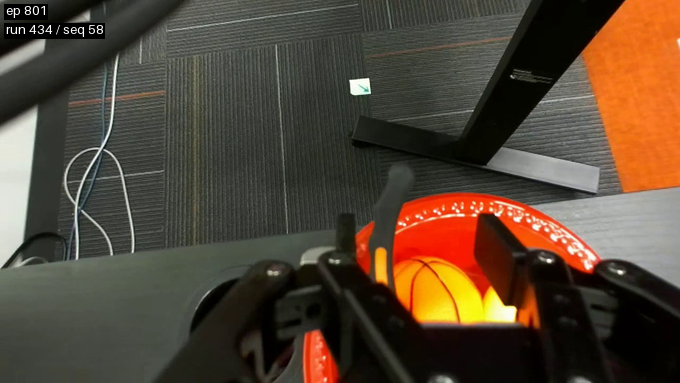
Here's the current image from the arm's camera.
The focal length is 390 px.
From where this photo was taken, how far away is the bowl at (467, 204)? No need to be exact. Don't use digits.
nine inches
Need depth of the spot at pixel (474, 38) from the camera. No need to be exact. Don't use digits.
forty-four inches
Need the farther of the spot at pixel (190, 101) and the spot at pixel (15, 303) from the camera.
the spot at pixel (190, 101)
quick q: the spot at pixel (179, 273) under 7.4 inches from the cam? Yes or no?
no
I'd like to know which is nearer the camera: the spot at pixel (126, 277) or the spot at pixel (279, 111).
the spot at pixel (126, 277)
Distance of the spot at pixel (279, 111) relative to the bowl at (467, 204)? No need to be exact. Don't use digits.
thirty-seven inches
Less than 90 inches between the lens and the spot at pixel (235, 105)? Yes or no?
yes
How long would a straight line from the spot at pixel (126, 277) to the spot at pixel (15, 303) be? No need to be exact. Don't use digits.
three inches
